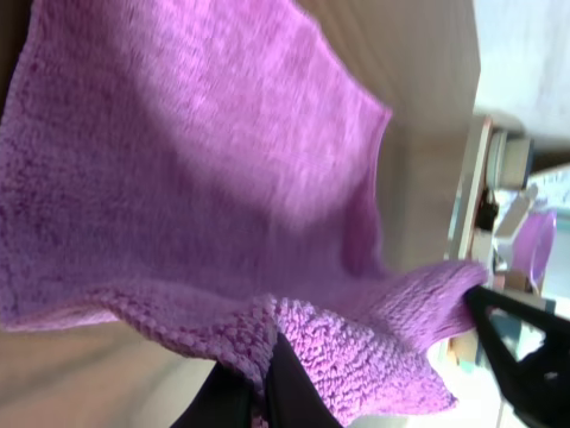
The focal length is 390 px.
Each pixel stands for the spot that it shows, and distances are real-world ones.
A straight line from the spot at pixel x=559, y=332 to the spot at pixel x=491, y=175 would be 110 centimetres long.
A straight line from the spot at pixel x=434, y=192 to the spot at pixel x=165, y=378 would be 57 centimetres long.
A straight line from the spot at pixel x=211, y=384 to the spot at pixel x=410, y=54 would be 44 centimetres long.
The spot at pixel x=410, y=54 has a depth from the camera of 42 centimetres.
